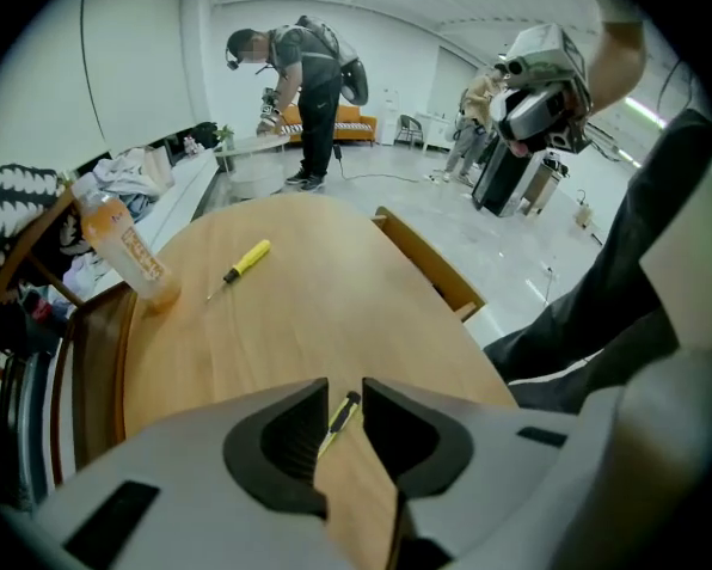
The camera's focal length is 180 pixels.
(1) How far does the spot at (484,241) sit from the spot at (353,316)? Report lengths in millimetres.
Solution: 1487 millimetres
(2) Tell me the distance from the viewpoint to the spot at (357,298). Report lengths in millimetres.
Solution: 257 millimetres
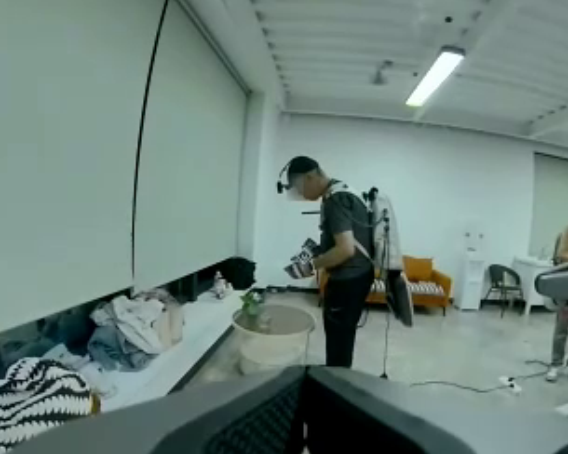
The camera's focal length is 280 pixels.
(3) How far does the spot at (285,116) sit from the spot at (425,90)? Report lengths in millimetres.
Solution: 2096 millimetres
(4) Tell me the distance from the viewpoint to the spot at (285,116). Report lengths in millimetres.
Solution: 4014 millimetres
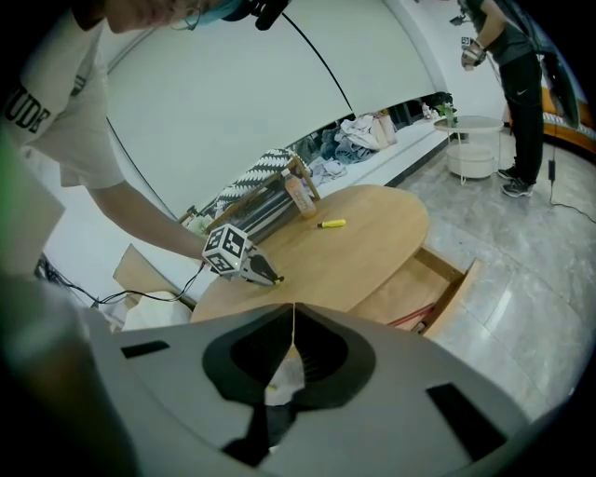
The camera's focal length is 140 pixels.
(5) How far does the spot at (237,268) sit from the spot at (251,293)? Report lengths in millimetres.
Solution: 204 millimetres
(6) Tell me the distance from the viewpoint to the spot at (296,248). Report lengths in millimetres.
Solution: 491 millimetres
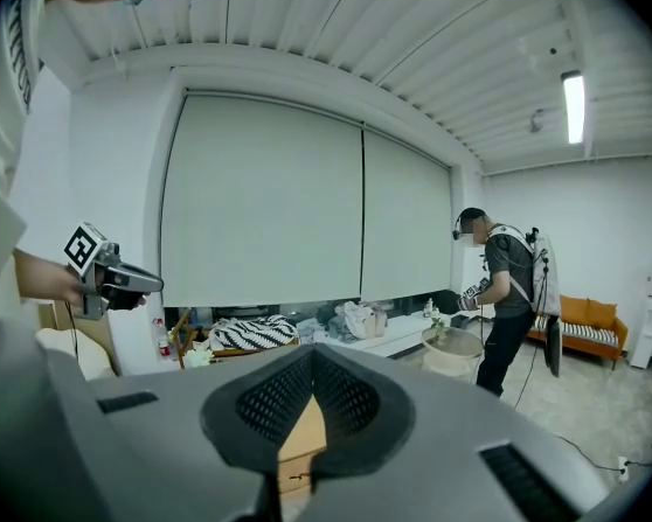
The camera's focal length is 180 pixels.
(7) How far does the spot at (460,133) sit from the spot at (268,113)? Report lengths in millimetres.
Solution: 2566 millimetres
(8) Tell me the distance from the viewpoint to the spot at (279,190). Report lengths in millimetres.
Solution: 1360 millimetres
